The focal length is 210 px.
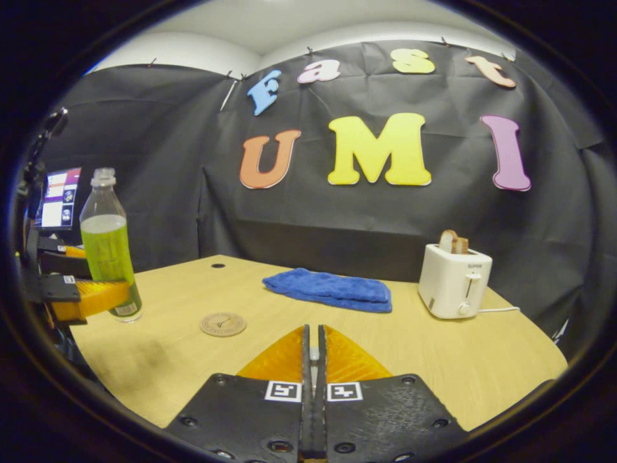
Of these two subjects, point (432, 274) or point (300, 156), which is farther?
point (300, 156)

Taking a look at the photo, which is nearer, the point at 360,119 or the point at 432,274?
the point at 432,274

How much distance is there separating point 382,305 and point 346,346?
0.389 m

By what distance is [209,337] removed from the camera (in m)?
0.289

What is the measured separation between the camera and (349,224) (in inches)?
26.98

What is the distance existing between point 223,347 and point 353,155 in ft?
2.425

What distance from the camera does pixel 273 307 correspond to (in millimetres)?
448

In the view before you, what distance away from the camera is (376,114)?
2.063ft

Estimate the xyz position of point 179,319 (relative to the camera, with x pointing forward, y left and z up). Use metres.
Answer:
(0.327, 0.272, -0.203)

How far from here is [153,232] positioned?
0.795m

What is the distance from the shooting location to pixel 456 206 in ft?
1.674

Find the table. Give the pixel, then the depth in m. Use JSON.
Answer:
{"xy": [418, 347], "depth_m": 0.270}

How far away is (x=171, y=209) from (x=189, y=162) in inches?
12.43

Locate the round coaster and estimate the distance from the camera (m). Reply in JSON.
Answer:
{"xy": [223, 323], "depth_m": 0.341}

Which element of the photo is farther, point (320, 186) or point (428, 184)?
point (320, 186)

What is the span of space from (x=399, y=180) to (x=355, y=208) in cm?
18.8

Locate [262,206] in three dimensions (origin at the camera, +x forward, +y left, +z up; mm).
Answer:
(863, 199, 122)

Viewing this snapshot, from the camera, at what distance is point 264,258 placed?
86.3 cm

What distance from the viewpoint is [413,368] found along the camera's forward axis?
21.4 cm
